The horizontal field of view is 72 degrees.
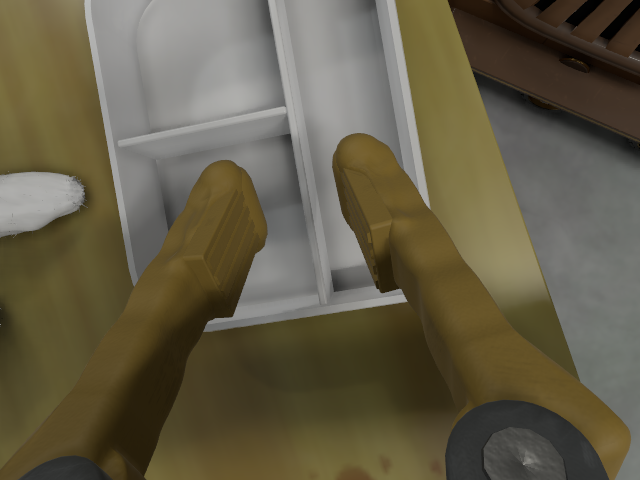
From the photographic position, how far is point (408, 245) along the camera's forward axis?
3.61 inches

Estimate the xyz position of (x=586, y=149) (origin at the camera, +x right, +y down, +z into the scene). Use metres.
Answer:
(0.537, -0.182, 0.888)

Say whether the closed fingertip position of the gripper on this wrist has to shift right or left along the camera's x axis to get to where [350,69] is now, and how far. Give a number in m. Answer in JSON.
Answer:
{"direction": "right", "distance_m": 0.020}

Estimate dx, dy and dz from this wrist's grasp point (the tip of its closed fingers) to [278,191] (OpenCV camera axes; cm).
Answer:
(-1.2, -0.6, 6.0)

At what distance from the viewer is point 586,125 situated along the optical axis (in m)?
0.887

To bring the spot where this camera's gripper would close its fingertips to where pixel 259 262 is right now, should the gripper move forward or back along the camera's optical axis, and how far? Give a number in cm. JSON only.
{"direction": "forward", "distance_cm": 6.2}

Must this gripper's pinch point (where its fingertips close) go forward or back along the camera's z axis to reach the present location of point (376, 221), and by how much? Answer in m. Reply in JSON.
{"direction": "back", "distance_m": 0.038}

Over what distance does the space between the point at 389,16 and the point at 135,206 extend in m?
0.119

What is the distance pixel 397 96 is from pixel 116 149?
0.109 m

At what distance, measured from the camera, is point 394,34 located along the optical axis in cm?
15.5

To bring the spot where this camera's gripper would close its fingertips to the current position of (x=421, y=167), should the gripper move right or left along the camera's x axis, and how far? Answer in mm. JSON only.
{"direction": "right", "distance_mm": 42}

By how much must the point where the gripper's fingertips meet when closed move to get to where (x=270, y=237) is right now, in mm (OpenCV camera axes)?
(-15, 14, 61)

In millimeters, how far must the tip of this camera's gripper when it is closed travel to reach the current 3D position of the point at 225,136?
61

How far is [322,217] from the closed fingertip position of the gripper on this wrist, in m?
0.059

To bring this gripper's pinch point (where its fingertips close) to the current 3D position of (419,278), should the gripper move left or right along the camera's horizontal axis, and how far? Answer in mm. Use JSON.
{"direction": "right", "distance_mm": 26}

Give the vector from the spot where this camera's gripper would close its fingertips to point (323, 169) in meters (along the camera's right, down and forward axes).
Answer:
(0.008, -0.016, 0.058)

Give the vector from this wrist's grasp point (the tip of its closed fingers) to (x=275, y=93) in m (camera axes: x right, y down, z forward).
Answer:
(-0.013, -0.049, 0.059)

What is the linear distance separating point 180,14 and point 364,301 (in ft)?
0.497

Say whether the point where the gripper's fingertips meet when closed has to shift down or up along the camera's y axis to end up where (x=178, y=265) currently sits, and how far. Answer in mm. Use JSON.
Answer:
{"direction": "down", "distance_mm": 21}

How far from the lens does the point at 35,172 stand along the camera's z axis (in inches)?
7.89
